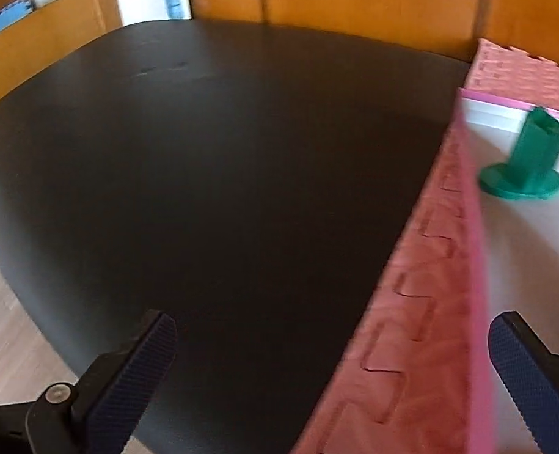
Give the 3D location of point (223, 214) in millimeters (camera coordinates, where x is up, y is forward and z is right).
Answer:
(9, 273, -41)

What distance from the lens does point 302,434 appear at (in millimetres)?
153

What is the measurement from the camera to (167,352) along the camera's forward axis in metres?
0.104

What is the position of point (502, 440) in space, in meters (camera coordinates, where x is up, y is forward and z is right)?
(-0.100, 0.128, 0.096)

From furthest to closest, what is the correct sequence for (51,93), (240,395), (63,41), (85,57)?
(63,41)
(85,57)
(51,93)
(240,395)

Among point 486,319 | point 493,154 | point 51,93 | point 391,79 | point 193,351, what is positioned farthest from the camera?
point 51,93

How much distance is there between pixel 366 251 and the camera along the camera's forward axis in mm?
226

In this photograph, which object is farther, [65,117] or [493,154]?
[65,117]

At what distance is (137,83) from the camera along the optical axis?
1.566 ft

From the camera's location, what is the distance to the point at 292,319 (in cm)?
20.1

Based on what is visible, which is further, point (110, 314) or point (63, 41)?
point (63, 41)

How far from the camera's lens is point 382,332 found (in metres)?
0.178

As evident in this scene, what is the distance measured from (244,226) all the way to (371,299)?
4.07 inches

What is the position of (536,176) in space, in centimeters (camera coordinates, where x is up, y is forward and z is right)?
(3.2, 20.9, 17.1)

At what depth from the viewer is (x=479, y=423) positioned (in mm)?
118

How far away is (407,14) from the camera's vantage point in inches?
18.94

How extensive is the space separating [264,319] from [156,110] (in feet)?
1.010

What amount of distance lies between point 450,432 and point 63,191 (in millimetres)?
371

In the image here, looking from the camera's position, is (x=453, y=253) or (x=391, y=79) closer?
(x=453, y=253)

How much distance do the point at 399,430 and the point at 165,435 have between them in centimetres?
11.3

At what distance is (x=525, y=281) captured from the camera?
0.182 m

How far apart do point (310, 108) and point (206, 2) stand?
19.92 inches

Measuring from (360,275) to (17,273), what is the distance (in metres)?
0.300
